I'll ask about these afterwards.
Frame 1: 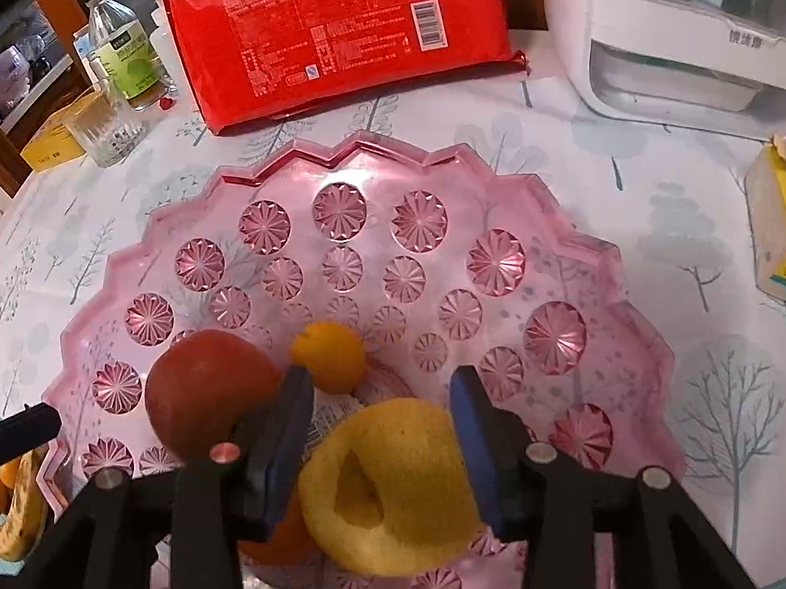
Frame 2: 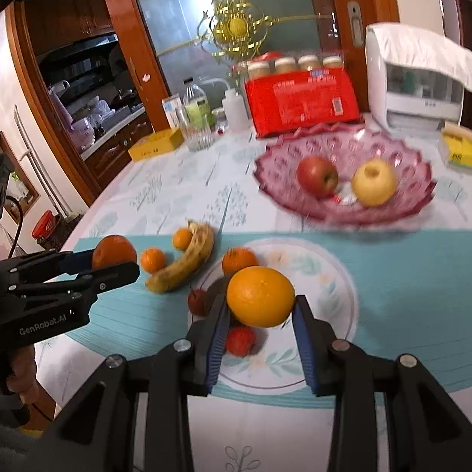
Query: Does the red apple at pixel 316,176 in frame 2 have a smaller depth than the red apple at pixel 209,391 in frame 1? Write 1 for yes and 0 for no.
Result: 0
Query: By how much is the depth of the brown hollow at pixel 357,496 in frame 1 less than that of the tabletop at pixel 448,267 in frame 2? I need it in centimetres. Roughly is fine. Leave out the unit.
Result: 11
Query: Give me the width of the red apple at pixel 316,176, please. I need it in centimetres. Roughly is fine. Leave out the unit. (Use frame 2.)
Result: 7
